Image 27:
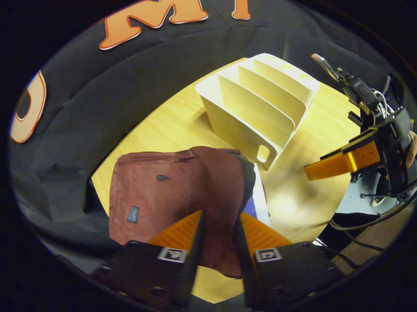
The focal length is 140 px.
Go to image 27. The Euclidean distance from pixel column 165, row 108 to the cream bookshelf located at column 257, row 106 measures 399 mm.
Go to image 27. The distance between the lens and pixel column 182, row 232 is 93 mm.
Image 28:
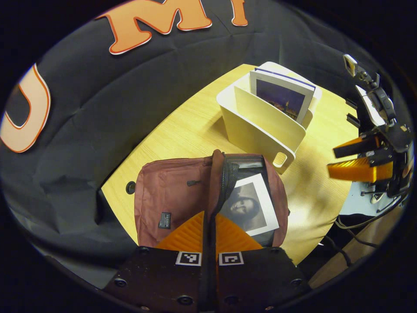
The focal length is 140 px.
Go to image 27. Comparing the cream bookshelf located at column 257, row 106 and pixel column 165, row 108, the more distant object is pixel column 165, row 108.
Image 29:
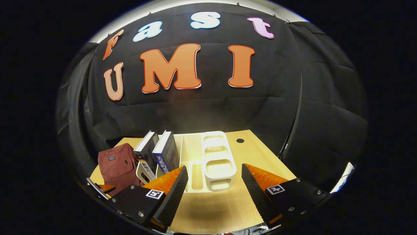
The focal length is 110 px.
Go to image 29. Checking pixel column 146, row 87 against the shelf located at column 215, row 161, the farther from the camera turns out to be pixel column 146, row 87.
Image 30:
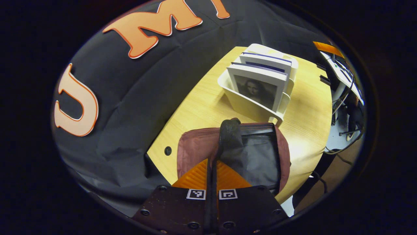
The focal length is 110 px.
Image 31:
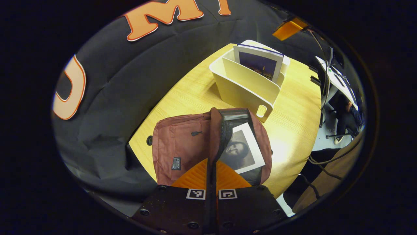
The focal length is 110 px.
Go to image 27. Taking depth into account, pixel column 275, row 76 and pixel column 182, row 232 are 495 mm apart.
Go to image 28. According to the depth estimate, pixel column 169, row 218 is 311 mm from the camera.
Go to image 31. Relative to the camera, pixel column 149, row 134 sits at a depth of 471 mm.
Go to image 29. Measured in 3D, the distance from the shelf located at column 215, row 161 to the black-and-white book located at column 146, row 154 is 230 mm.
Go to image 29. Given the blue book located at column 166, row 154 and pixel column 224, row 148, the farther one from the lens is pixel column 224, row 148.
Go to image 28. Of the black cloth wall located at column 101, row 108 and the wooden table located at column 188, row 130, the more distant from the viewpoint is the wooden table.
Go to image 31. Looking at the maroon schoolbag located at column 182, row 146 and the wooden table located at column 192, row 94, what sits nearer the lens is the maroon schoolbag.
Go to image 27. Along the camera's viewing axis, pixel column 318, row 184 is 300 mm out.
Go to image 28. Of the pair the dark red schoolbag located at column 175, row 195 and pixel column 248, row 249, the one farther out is the dark red schoolbag located at column 175, row 195.
